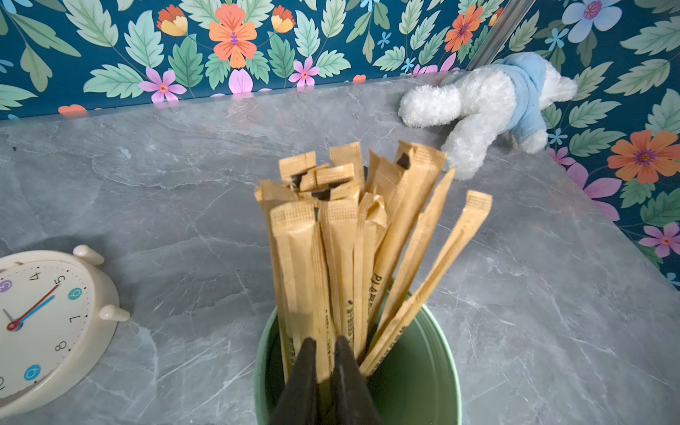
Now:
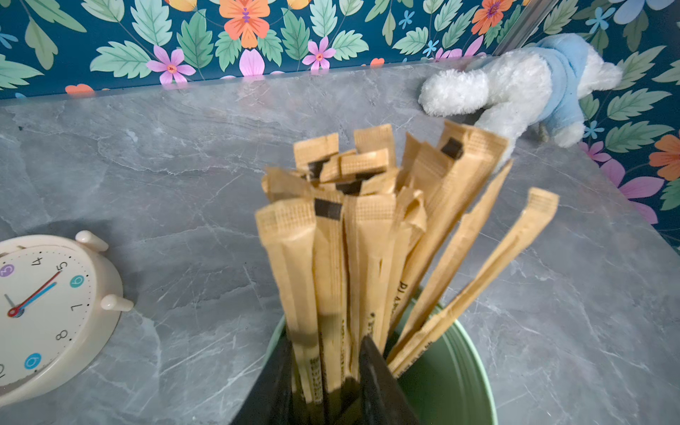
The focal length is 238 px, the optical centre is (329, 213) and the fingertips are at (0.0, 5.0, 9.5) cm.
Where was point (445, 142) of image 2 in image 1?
[400, 156]
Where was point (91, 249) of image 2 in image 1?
[89, 262]
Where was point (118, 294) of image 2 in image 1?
[115, 305]
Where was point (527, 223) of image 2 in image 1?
[468, 219]
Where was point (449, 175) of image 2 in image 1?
[401, 182]
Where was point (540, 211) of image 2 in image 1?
[478, 209]
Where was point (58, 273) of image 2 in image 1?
[57, 287]
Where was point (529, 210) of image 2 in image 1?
[468, 208]
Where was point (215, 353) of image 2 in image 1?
[211, 358]
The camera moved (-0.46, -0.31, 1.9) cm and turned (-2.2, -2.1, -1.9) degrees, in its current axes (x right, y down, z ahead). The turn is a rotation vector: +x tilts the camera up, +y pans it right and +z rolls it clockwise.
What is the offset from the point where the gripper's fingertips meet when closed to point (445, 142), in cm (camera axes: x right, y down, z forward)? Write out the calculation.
Same point in image 1: (400, 156)
Lens distortion: small
Corrected for the turn = (400, 156) rotated by (2.2, 2.1, 1.9) degrees = (412, 148)
Shift in x = 412 - 445 = -33 px
Pixels from centre = 412 - 329 = 83 px
Depth = (focal length * move right - pixels from centre * move ahead) / shift = (238 * (-0.46) - 83 * 1.9) / (-33) = (-109.48 - 157.7) / (-33) = -267.18 / (-33) = 8.1 cm
Right of the camera = (x - centre x) * depth / focal length = (445 - 329) * 8.1 / 238 = 3.9 cm
Down from the camera = (y - centre y) * depth / focal length = (142 - 213) * 8.1 / 238 = -2.4 cm
Offset = (right, down, depth) - fingertips = (3.9, -2.4, 8.1) - (0.0, 5.0, 9.5) = (3.9, -7.4, -1.4) cm
If I closed now, would that point be between the fingertips? no
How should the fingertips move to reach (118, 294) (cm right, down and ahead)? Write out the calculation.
Same point in image 1: (115, 305)
Lens distortion: small, but non-square pixels can throw off triangulation
Depth ≈ 22.7 cm
Right of the camera ≈ -20.1 cm
Down from the camera ≈ 7.3 cm
Offset = (right, down, depth) - fingertips = (-20.1, 7.3, 22.7) - (0.0, 5.0, 9.5) = (-20.1, 2.3, 13.2) cm
If I closed now, would that point be between the fingertips? no
